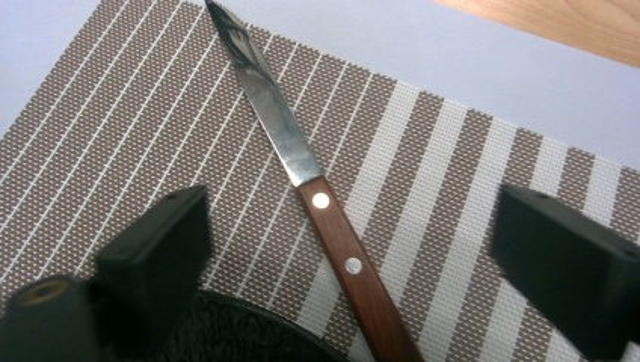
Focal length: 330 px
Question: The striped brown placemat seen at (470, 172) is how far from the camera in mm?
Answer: 137 mm.

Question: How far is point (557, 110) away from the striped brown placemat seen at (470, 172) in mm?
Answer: 52 mm.

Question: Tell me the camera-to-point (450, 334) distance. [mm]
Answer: 122 mm.

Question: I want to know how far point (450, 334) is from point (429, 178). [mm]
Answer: 60 mm.

